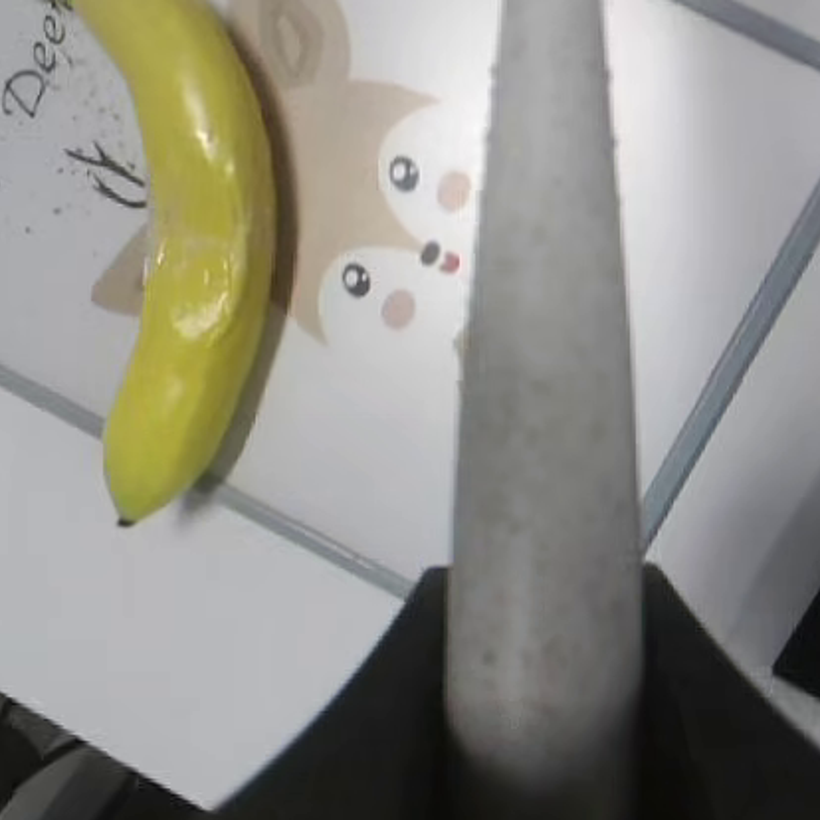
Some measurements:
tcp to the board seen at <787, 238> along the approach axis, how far 0.194 m
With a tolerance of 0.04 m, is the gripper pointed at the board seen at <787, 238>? no
